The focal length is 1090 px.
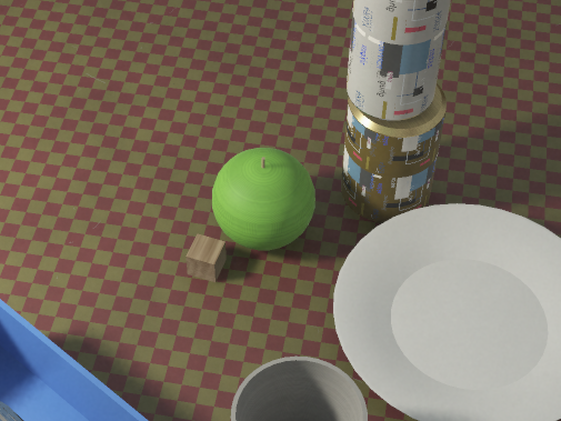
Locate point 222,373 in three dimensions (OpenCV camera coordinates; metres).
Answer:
(-0.042, 0.120, 0.795)

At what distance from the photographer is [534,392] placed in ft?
2.549

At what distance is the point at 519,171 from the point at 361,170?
0.159 m

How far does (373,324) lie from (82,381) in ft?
0.735

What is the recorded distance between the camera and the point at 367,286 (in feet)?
2.729

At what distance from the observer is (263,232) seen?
0.822 meters

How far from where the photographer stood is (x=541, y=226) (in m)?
0.862

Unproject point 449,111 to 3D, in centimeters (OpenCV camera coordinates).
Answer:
(14.9, -8.7, 96.7)

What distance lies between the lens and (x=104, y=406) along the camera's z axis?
0.717 metres

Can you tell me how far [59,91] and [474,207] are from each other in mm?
384

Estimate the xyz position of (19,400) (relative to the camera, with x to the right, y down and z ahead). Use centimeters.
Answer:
(-18.7, 13.6, 77.6)

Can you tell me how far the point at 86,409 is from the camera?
0.753 meters

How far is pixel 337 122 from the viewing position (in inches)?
37.67

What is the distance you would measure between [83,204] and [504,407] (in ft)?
1.225

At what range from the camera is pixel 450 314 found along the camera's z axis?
0.826 metres

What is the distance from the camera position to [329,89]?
0.983m
